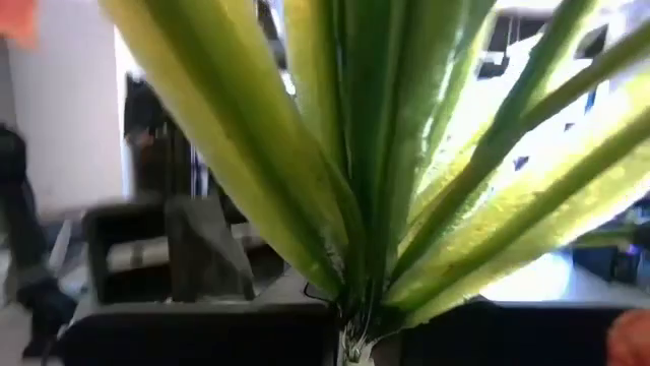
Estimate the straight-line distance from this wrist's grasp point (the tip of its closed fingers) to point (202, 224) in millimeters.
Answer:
89

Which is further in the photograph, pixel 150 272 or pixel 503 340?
pixel 150 272

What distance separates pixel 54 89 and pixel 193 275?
3104 millimetres

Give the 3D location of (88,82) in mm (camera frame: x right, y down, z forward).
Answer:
(-1831, -754, 2550)

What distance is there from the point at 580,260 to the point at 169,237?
3.960 meters

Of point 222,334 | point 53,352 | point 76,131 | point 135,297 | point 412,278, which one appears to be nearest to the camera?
point 222,334

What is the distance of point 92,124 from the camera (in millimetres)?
2549

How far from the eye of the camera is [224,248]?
0.149m

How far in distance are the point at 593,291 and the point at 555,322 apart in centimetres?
349.2

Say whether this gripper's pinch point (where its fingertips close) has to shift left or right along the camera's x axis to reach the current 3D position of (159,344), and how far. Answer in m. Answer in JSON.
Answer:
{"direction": "left", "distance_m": 0.028}

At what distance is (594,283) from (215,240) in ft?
11.891

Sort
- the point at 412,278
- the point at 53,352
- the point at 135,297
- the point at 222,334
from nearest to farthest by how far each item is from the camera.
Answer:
the point at 222,334
the point at 412,278
the point at 135,297
the point at 53,352

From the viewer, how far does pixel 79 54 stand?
8.272 feet

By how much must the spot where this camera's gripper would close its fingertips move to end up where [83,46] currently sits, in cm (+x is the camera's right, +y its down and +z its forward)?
(-186.7, -105.0, 241.9)

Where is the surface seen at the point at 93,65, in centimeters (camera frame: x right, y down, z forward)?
(-180.2, -89.4, 256.5)

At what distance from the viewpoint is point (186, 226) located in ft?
0.536

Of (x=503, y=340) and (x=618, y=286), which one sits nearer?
(x=503, y=340)

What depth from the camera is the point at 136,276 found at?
18.3cm

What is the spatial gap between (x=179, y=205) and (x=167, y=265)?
0.133 ft

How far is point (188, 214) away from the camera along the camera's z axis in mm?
165

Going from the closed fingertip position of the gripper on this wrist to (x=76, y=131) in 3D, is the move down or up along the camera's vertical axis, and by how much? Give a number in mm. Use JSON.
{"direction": "up", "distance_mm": 385}

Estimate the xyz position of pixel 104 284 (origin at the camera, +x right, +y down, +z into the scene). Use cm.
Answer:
(-12.1, 5.7, 18.0)

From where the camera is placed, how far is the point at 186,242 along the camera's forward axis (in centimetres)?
16.4

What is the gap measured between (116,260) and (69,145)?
2935mm

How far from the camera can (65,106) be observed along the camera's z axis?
2476 millimetres

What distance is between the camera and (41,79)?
242.9cm

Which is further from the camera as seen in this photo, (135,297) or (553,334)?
(135,297)
